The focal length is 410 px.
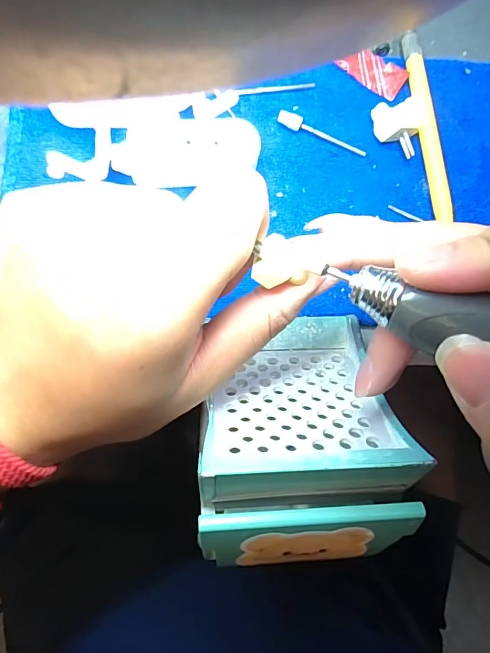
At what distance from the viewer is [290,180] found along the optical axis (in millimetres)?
211

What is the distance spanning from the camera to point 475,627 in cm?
106.4

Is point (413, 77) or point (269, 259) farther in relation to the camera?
point (413, 77)

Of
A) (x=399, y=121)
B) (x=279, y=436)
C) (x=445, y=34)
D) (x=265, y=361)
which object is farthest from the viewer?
(x=445, y=34)

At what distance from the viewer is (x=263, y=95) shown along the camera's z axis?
0.712ft

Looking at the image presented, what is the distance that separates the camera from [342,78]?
22.1cm

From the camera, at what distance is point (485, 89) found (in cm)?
22.6

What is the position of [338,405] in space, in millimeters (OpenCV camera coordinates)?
(38, 32, 166)

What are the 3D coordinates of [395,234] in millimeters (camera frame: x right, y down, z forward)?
(50, -31, 136)

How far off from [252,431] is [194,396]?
0.096 ft

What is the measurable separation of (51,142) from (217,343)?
149 millimetres

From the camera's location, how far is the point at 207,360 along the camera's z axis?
134 mm

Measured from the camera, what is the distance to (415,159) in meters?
0.215

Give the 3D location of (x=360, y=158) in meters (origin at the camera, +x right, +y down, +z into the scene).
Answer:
(0.060, -0.088, 0.215)

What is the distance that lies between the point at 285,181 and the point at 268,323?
0.108m

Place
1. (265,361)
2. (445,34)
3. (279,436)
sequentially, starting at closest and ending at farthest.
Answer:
(279,436) → (265,361) → (445,34)

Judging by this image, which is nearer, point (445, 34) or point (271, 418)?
point (271, 418)

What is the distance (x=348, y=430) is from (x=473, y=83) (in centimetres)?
20.6

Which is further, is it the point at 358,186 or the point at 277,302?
the point at 358,186

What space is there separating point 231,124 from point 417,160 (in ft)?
0.324

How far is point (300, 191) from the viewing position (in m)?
0.210

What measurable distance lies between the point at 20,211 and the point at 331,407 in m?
0.131

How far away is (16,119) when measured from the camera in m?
0.202
